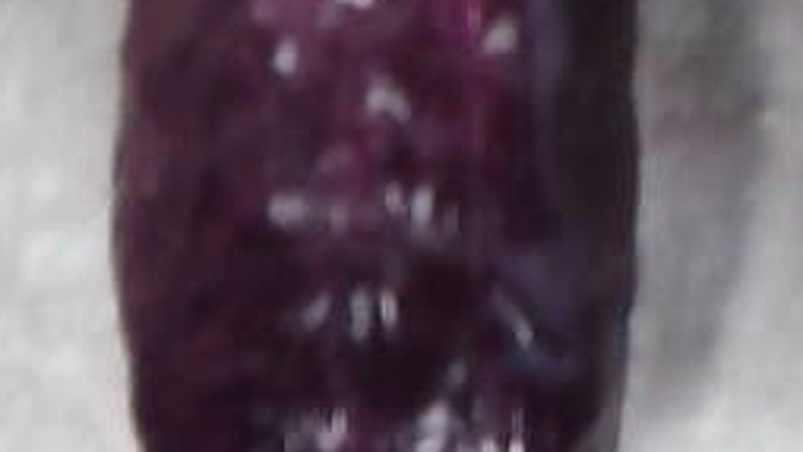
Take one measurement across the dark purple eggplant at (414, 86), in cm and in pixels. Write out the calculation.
Actual span ≈ 4.4 cm
Opposite edges: (125, 85), (631, 87)
Span in pixels = √((631 - 125)² + (87 - 85)²) = 506 px
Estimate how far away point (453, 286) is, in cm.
11.3
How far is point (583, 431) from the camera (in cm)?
12.0
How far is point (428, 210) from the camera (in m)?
0.11
